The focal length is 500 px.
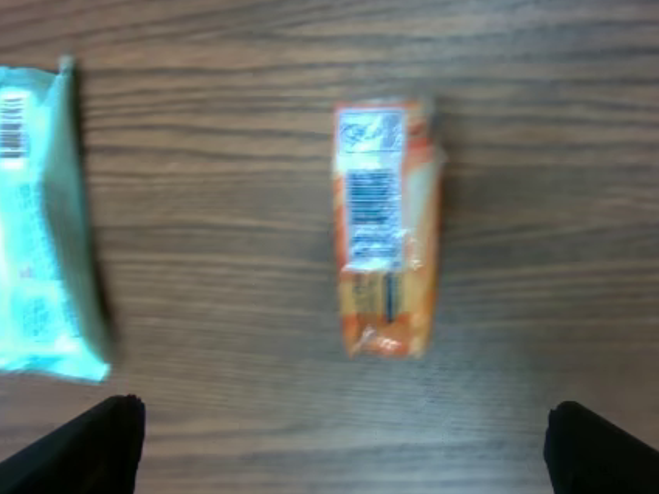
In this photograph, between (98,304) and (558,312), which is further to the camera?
(98,304)

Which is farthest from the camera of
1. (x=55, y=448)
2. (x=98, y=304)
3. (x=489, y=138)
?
(x=98, y=304)

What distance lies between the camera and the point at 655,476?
0.207 ft

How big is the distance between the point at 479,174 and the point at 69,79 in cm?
16.7

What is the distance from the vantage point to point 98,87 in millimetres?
204

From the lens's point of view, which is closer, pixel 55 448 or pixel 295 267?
pixel 55 448

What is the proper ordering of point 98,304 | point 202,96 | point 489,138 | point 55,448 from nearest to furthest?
point 55,448
point 489,138
point 202,96
point 98,304

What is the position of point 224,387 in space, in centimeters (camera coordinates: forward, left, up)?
(22.6, 4.7, -6.3)

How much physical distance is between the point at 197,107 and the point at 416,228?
10.8 centimetres

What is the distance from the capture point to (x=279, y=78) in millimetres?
186

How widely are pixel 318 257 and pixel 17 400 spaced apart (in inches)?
7.08

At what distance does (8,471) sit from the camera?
6.6cm

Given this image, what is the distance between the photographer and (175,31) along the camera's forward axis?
19.1cm

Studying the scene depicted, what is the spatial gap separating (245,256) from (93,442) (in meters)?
0.131

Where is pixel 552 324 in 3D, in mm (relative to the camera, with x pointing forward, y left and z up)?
(184, -83, -29)

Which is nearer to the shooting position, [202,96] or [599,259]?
[599,259]

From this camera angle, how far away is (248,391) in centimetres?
22.4

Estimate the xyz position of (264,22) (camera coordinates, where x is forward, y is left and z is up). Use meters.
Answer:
(0.182, 0.023, 0.082)

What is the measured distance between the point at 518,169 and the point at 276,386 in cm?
13.3

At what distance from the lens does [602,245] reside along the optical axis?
0.173 meters

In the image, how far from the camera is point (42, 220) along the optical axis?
200 millimetres

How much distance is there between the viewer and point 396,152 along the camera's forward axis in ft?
0.427

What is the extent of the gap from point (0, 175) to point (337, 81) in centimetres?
13.7
